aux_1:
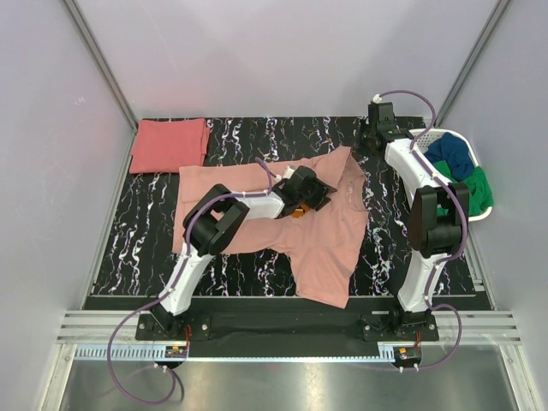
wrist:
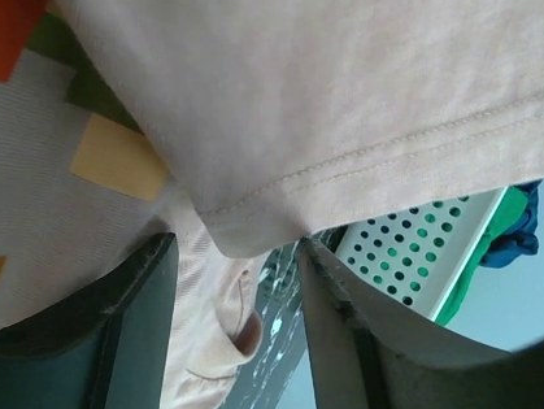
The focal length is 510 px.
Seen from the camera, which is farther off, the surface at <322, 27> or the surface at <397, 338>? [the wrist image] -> surface at <322, 27>
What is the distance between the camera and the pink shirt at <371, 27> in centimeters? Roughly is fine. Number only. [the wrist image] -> 13
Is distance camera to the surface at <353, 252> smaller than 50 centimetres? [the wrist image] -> yes
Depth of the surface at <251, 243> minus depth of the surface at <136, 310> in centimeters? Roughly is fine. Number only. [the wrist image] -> 5
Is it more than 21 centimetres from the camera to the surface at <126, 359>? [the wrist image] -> no
